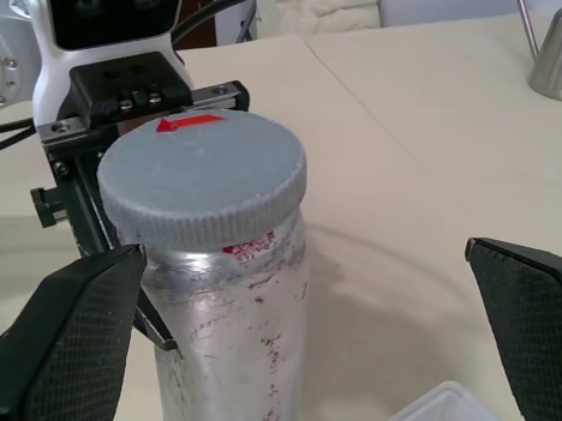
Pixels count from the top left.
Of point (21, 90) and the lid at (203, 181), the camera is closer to the lid at (203, 181).
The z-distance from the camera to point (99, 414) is 7.4 cm.
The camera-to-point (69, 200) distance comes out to 16.3 cm.
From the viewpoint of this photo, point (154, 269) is 11.4 cm away.
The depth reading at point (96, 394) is 7.3 cm.
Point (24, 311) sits 6.7 cm from the camera.
